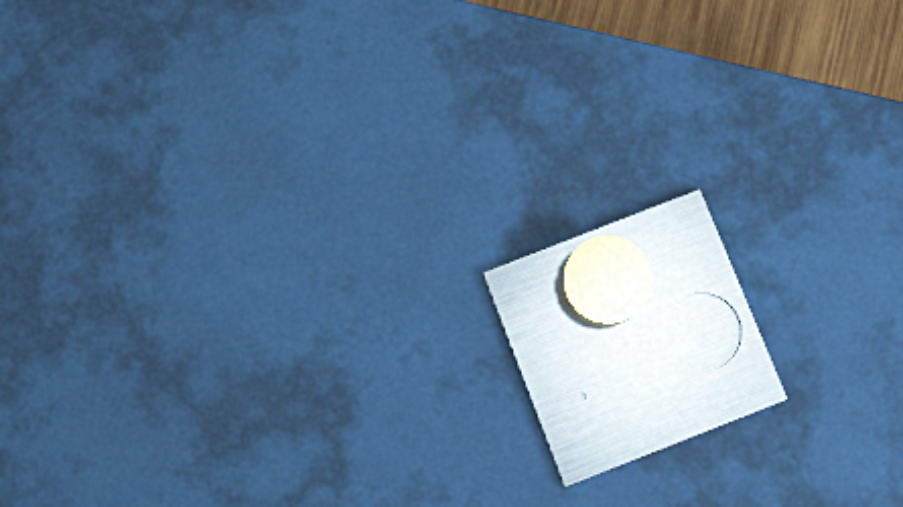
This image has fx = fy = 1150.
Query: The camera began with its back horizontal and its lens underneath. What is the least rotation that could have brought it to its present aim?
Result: 8 degrees.
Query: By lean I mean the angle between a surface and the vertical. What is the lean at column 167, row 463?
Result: 90 degrees.
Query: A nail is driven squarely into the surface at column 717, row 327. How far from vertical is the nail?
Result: 0 degrees.
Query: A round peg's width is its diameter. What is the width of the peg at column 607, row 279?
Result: 0.047 metres.
